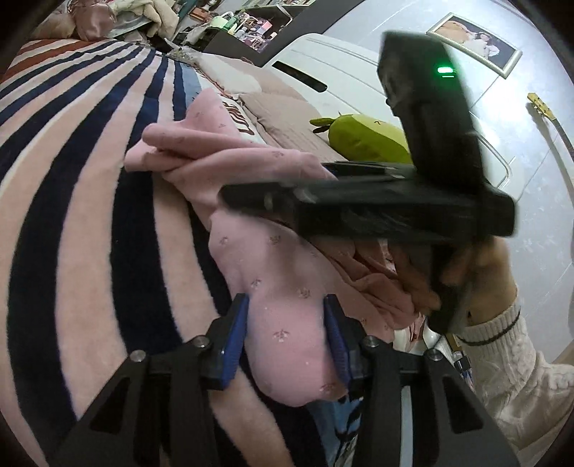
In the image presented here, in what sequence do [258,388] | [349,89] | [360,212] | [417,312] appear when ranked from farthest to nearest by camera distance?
[349,89]
[417,312]
[258,388]
[360,212]

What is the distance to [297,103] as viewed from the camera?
0.64m

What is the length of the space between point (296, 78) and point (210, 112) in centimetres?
113.3

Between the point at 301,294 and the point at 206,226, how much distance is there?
3.29 inches

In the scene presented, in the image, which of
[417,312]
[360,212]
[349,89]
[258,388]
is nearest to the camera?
[360,212]

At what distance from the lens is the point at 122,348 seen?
0.07m

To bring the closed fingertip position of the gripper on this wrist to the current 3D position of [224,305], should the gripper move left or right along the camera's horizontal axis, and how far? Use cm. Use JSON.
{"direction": "left", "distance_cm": 3.8}

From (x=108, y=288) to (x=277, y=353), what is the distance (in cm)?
9.1

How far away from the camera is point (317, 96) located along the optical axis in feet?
2.85

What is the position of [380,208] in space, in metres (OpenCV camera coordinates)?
(0.034, -0.013, 0.075)

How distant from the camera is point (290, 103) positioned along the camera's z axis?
0.60 metres

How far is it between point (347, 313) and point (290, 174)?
85 mm

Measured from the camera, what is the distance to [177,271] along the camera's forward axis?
4.78 inches

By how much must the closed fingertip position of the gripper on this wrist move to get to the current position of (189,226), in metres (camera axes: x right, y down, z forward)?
(-0.071, -0.048, 0.023)

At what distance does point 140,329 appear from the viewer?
0.08 meters

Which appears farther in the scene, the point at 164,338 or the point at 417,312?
the point at 417,312

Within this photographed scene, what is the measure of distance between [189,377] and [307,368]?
53 mm

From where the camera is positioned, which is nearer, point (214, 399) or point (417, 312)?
point (214, 399)

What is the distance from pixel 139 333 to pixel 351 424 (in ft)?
0.56

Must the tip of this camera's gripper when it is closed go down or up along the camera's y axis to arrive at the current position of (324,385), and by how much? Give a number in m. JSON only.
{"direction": "down", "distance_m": 0.029}

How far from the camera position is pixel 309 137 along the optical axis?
1.483ft

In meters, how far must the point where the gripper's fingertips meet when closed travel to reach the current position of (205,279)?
0.05

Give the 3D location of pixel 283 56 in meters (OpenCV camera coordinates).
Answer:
(-0.015, -1.200, 1.038)

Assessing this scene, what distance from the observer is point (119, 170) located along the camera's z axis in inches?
5.39

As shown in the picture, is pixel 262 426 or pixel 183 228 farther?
pixel 183 228

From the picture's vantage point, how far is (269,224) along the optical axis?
0.12 meters

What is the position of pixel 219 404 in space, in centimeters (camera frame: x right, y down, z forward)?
(-3.3, 7.9, 8.4)
